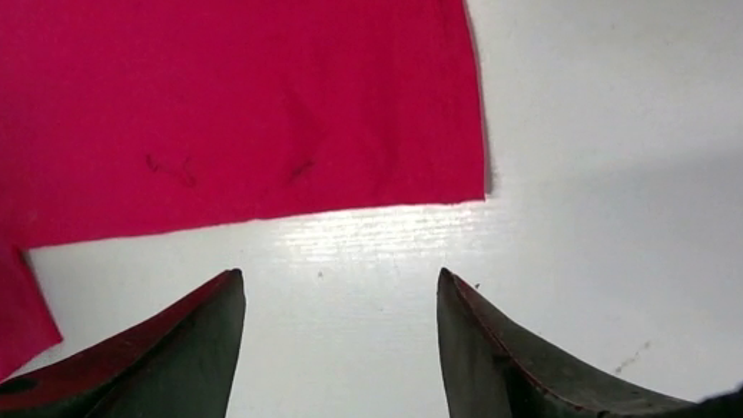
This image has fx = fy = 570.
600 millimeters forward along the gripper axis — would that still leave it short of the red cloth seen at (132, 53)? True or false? False
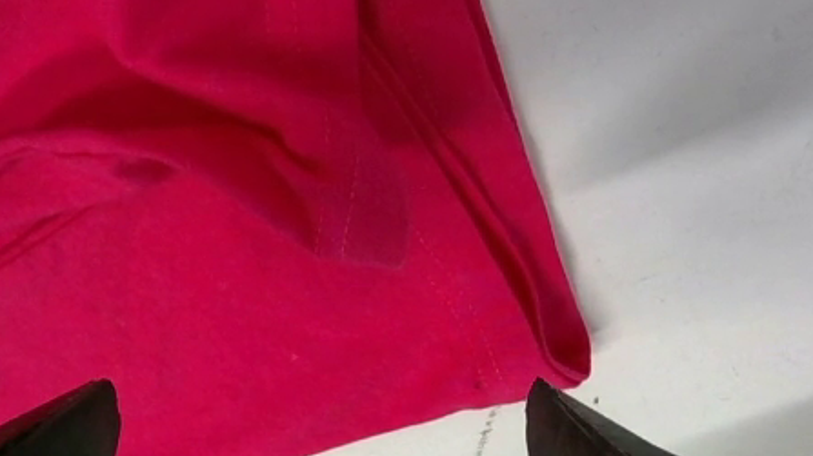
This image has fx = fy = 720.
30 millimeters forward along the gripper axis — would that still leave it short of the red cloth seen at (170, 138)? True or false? True
